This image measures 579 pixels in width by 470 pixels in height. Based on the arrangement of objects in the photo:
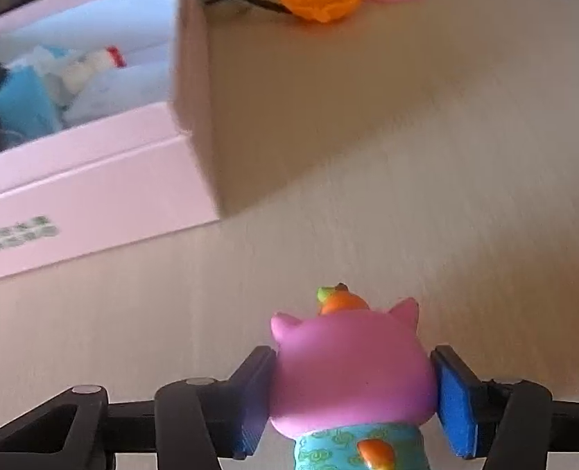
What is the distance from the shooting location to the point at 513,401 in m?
0.09

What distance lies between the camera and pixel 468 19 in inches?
12.83

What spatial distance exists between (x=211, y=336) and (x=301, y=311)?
0.04 m

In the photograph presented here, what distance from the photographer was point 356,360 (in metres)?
0.13

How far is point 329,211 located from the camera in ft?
0.75

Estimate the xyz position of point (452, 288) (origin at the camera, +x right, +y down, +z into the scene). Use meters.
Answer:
(0.063, 0.021, 0.194)

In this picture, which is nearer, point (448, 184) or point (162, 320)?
point (162, 320)

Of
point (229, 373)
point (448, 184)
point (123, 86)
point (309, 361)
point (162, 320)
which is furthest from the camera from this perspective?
point (123, 86)

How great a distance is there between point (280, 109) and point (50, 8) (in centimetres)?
19.5

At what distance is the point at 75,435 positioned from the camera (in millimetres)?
81

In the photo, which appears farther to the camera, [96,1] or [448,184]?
[96,1]

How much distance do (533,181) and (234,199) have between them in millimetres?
141

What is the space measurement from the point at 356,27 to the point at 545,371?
0.26m

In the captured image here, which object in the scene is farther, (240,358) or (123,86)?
(123,86)

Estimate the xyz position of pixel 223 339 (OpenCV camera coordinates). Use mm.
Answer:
(-26, 40, 197)

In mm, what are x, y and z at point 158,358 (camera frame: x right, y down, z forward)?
(-52, 48, 196)

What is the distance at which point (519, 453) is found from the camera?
0.07 metres

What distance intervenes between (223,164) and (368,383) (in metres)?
0.17

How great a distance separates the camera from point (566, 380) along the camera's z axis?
0.525 feet

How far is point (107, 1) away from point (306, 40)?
5.70 inches

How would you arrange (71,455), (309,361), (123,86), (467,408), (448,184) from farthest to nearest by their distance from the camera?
1. (123,86)
2. (448,184)
3. (309,361)
4. (467,408)
5. (71,455)

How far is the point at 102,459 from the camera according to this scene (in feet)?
0.27

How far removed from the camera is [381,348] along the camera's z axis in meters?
0.13
